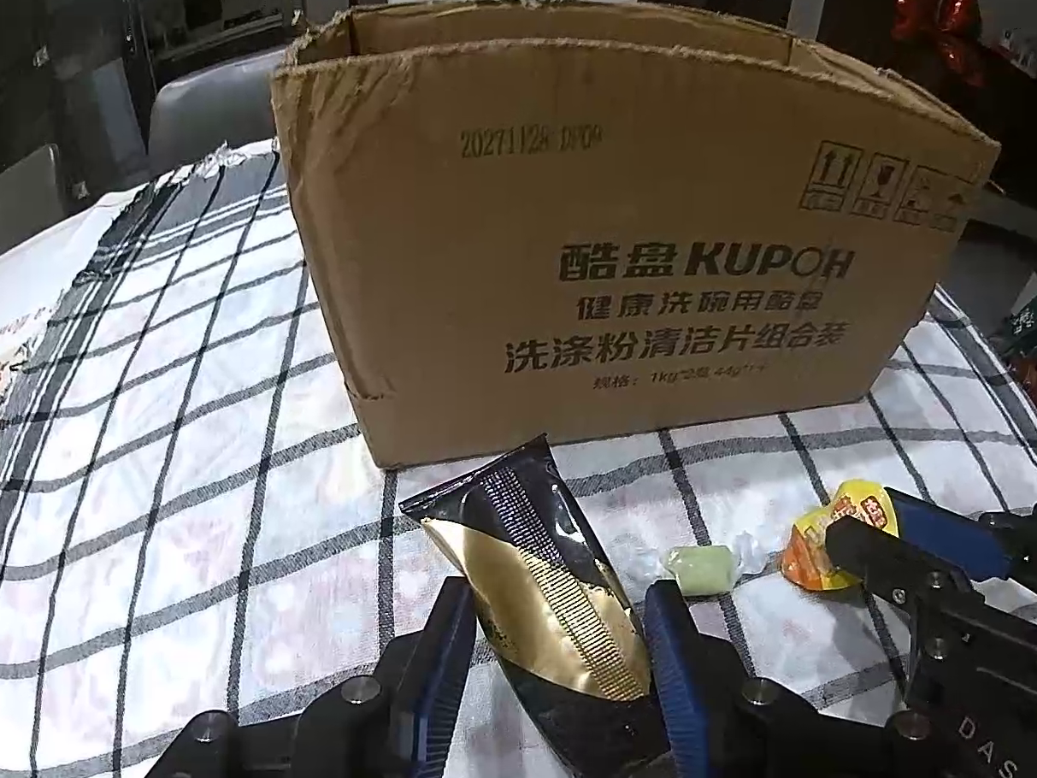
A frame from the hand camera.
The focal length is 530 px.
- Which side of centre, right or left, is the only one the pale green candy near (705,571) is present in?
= right
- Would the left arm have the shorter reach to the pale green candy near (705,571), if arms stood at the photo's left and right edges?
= no
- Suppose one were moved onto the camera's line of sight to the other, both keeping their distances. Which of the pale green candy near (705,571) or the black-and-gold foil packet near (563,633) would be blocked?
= the pale green candy
